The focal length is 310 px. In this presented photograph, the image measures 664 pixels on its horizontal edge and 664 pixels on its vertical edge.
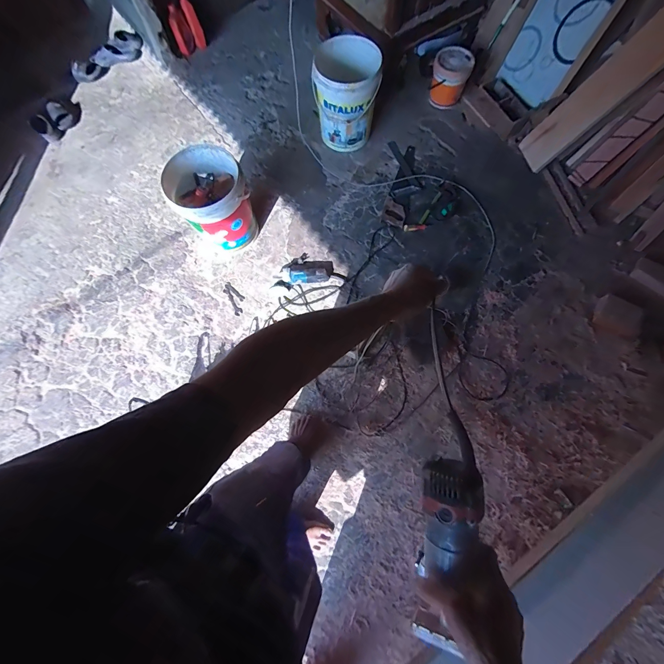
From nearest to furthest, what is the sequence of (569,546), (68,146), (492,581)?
(492,581) < (569,546) < (68,146)

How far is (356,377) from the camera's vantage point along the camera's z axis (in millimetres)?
1322

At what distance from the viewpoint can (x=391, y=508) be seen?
1.195 m

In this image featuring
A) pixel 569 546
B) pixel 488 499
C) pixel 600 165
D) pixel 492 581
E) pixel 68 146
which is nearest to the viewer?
pixel 492 581

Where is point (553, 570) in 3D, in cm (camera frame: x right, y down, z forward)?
(34.4, 36.9, 48.7)

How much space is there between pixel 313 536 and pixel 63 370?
124.1 cm

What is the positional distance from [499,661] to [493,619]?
34mm

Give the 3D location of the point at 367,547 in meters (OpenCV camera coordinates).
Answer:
(0.131, 0.795, 1.161)

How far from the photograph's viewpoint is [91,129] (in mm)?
1761

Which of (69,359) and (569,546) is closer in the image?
(569,546)

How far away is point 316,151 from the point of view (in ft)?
5.533

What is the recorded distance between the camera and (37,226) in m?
1.582

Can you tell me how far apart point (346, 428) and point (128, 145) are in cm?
188.3

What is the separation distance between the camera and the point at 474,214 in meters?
1.552

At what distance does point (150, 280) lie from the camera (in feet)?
4.911

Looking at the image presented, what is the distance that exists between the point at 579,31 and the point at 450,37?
661 millimetres

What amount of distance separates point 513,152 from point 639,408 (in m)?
1.330

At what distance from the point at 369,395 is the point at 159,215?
1.378m

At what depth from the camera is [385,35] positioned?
1.543m

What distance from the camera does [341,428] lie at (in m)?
1.278

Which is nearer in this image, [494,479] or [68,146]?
[494,479]

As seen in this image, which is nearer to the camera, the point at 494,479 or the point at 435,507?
the point at 435,507

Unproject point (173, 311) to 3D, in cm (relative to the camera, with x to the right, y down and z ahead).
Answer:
(-73.2, -9.4, 145.2)
